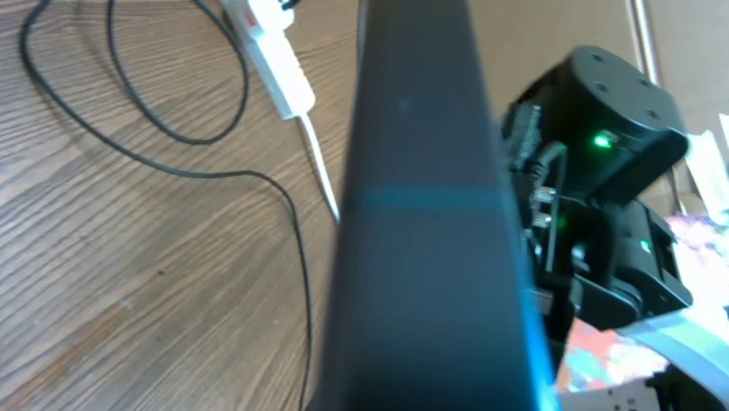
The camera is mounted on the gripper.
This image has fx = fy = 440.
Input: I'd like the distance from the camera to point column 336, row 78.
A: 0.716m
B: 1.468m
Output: A: 0.716m
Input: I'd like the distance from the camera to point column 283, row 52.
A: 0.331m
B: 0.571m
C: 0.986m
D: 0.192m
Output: B: 0.571m
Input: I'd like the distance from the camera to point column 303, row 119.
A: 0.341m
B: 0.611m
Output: B: 0.611m
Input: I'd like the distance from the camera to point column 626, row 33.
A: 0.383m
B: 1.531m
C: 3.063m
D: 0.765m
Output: D: 0.765m
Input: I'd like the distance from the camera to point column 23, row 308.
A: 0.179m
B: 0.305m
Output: B: 0.305m
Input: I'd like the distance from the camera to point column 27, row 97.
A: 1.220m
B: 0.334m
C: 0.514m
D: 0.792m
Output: B: 0.334m
